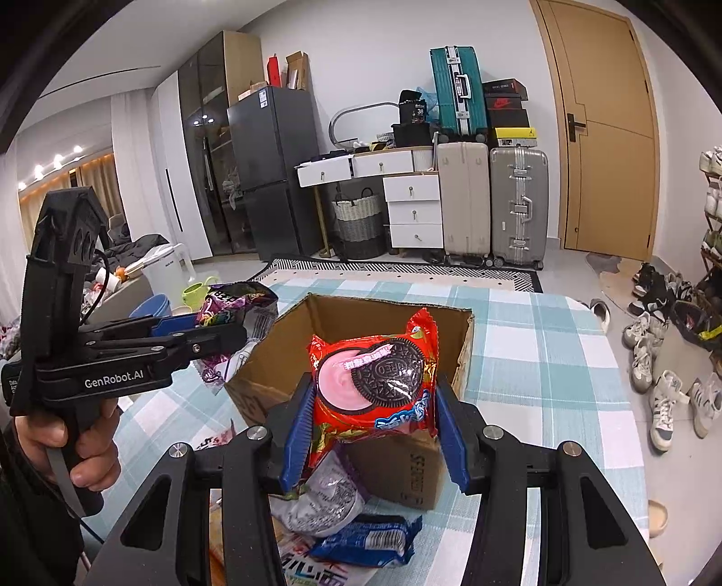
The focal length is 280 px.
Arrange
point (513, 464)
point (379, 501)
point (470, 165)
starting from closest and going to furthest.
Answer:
point (513, 464) → point (379, 501) → point (470, 165)

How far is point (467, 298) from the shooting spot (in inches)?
19.15

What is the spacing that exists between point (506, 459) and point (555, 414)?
26.0 cm

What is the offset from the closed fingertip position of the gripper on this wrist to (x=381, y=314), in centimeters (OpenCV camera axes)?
(0.7, -3.3, 18.0)

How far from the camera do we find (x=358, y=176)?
1.733 meters

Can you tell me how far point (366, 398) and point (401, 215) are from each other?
185.3 centimetres

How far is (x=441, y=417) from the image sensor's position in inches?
3.85

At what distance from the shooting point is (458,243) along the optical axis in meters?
1.729

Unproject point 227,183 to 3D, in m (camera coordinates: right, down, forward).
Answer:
(-1.413, -1.243, 2.199)

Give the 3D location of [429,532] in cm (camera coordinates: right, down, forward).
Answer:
(4.7, 18.5, 17.5)

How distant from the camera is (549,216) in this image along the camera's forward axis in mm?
1741

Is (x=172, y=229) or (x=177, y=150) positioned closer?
(x=177, y=150)

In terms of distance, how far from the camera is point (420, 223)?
1792 mm

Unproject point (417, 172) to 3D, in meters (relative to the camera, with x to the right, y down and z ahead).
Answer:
(0.277, -0.886, 1.584)

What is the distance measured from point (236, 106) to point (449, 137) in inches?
68.50

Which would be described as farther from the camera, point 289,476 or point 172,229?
point 172,229

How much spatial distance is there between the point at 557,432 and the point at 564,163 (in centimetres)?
212.5

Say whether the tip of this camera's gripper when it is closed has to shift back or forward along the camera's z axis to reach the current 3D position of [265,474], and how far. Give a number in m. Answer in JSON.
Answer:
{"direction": "back", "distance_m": 0.065}

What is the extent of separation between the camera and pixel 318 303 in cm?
34.4

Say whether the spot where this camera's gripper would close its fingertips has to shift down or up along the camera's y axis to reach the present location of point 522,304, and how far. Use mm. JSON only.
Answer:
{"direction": "up", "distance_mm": 50}

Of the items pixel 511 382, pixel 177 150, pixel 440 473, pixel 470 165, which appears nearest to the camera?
pixel 440 473

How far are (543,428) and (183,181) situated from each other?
11.512ft

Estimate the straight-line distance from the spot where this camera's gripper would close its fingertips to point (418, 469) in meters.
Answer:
0.076

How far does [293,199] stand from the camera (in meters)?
1.954

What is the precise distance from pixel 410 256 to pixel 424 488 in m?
1.999

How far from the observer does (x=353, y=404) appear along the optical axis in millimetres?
105

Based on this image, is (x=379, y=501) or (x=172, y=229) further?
(x=172, y=229)
